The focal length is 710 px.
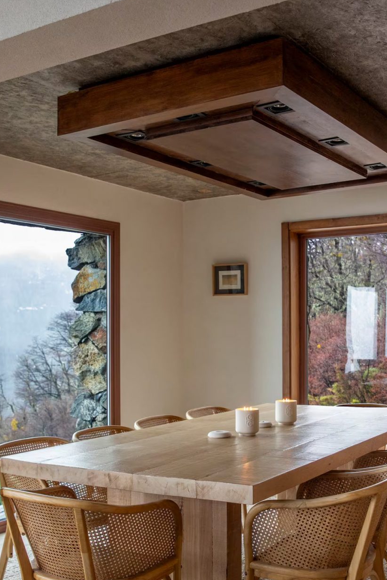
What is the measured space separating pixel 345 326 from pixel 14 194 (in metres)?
2.76

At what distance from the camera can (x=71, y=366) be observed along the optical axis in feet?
17.3

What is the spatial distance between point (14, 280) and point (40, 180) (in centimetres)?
72

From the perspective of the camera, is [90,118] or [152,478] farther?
[90,118]

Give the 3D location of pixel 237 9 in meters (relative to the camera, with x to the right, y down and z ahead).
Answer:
(0.11, -0.72, 1.90)

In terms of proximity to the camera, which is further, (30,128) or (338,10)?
(30,128)

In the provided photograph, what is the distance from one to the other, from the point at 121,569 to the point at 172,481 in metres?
0.35

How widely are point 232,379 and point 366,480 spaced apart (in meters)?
3.51

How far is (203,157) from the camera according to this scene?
3.62 meters

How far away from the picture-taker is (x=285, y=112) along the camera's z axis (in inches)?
121

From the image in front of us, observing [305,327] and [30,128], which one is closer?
[30,128]

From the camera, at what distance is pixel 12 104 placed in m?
3.76

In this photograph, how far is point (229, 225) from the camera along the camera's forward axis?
20.1ft

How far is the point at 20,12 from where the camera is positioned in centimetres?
202

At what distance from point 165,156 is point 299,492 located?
1.84 meters

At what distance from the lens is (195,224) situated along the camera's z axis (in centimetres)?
633

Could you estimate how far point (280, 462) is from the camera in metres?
2.56

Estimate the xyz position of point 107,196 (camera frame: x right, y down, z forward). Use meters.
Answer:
(-0.66, -0.72, 5.58)

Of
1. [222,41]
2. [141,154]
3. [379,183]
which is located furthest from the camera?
[379,183]

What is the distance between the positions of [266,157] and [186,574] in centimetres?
202

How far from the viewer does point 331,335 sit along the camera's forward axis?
578 centimetres

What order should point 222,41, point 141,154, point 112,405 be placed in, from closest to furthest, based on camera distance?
point 222,41 < point 141,154 < point 112,405

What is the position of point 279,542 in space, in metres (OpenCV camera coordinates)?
(0.30, 0.88, 2.40)
